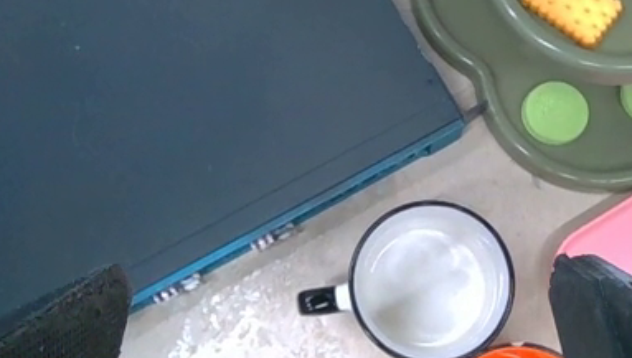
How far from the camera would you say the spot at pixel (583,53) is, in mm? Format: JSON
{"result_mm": 341}
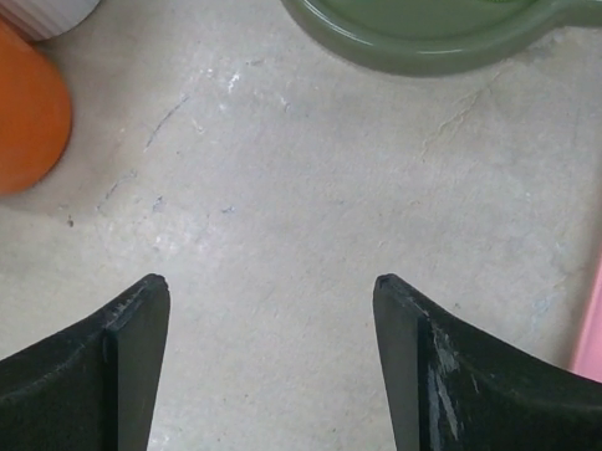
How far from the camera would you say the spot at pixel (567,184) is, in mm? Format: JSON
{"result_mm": 249}
